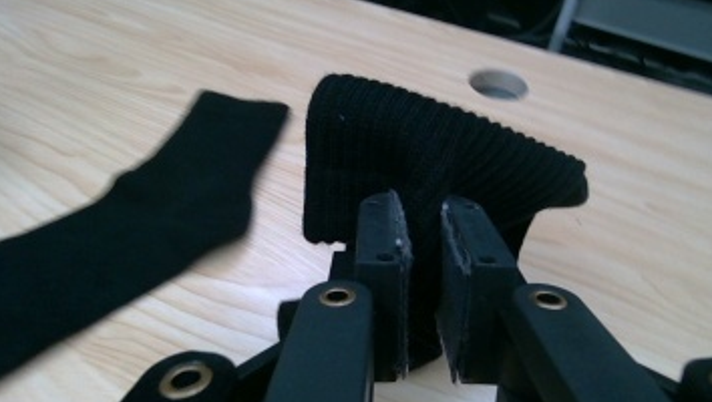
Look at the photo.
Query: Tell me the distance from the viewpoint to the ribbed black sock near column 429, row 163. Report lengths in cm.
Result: 10.8 cm.
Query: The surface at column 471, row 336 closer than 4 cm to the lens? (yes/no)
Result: No.
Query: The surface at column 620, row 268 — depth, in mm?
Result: 229 mm.
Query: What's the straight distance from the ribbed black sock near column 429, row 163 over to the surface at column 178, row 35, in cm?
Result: 39.2 cm.
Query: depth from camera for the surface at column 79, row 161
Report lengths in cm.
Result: 29.1 cm.
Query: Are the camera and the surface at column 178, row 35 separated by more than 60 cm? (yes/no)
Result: No.
